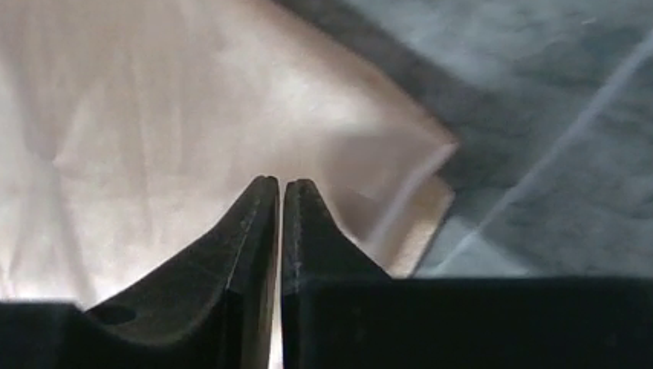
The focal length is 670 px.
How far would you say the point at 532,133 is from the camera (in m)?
0.13

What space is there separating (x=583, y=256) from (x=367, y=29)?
66 millimetres

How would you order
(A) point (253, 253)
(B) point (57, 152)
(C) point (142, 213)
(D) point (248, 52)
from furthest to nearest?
(B) point (57, 152)
(C) point (142, 213)
(D) point (248, 52)
(A) point (253, 253)

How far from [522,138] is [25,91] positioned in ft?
0.67

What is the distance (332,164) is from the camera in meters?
0.17

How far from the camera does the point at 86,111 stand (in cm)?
23.5

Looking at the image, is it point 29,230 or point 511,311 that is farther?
point 29,230

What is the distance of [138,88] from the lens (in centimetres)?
21.1

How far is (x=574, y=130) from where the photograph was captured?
12.8cm

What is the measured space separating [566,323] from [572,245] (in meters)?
0.11

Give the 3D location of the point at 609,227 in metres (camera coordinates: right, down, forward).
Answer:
(0.054, 0.008, 0.131)

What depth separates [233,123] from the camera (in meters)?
0.19

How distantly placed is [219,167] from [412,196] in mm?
67

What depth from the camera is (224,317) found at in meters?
0.08

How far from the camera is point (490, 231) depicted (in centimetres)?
14.8

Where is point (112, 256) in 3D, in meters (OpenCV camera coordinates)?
(-0.081, 0.027, 0.253)

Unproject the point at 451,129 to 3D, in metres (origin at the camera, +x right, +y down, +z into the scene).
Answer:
(0.027, -0.012, 0.145)

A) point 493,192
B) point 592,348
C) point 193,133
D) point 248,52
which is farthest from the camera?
point 193,133

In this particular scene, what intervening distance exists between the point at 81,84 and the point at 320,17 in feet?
0.37

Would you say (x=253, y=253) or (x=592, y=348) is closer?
(x=592, y=348)

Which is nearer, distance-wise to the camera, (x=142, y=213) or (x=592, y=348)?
(x=592, y=348)

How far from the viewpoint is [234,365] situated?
0.08m

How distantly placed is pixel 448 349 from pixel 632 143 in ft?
0.34
